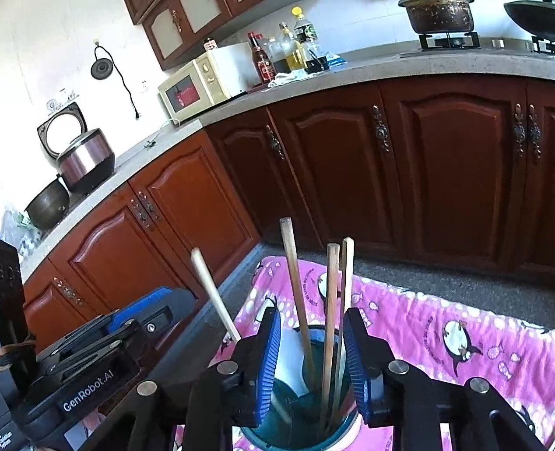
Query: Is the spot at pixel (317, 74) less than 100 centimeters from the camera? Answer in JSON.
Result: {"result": true}
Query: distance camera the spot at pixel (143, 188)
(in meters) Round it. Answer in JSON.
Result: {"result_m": 0.96}
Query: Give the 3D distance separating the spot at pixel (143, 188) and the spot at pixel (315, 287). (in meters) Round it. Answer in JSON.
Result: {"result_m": 0.86}
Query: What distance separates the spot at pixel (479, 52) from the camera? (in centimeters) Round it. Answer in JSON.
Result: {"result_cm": 43}
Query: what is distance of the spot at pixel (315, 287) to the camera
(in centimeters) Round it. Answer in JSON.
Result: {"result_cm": 38}
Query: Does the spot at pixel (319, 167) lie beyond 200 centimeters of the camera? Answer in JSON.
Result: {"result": false}
